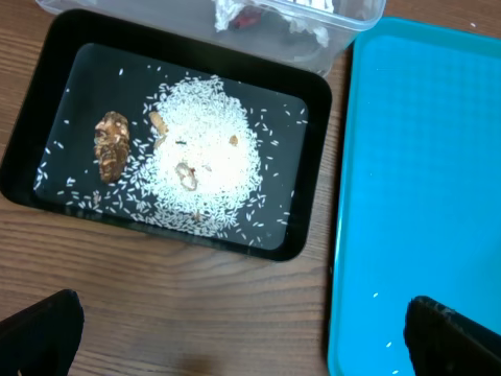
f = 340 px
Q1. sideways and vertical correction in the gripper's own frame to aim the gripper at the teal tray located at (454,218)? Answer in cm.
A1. To center the teal tray located at (454,218) on the tool axis, the gripper moves 23.0 cm right and 12.0 cm down.

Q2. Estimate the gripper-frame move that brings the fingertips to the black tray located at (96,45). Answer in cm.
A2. Shift 15.2 cm left, 5.3 cm up and 30.1 cm forward.

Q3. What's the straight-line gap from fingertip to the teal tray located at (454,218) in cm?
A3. Something like 35.8 cm.

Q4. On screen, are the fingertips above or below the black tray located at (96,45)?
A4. In the image, the fingertips are below the black tray located at (96,45).

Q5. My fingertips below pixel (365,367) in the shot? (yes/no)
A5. No.

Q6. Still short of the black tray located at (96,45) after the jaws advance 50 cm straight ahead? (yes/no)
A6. No

